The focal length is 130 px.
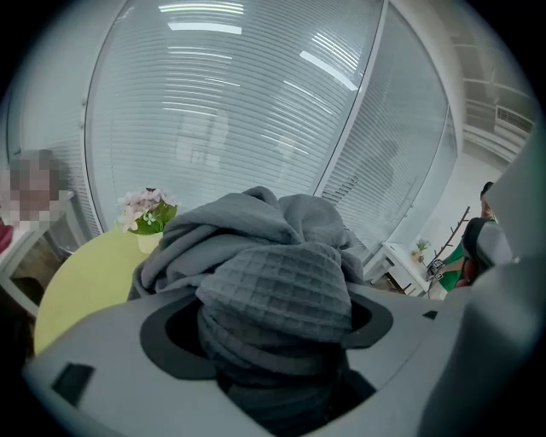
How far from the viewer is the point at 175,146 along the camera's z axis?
0.354 m

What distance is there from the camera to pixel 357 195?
0.645 m

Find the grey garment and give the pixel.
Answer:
(277, 281)

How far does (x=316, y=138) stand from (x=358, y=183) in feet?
1.132

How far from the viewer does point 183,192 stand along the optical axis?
454 millimetres

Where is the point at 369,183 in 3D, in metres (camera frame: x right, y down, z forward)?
(0.545, -0.204, 0.617)

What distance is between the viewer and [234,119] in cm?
35.7

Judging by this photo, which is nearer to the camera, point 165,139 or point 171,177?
point 165,139

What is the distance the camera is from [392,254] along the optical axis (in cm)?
84.6

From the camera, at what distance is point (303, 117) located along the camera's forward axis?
0.393 meters

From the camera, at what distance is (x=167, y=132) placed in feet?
1.048

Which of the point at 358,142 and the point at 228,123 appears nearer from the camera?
the point at 228,123

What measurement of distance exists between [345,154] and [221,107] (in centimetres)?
52.4

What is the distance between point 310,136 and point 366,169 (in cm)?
36.3

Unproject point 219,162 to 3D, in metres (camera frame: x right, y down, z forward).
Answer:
(-0.196, -0.210, 0.428)

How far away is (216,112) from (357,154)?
0.613 m

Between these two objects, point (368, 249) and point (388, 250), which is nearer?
point (388, 250)

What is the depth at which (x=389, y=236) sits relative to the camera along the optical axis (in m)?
1.014
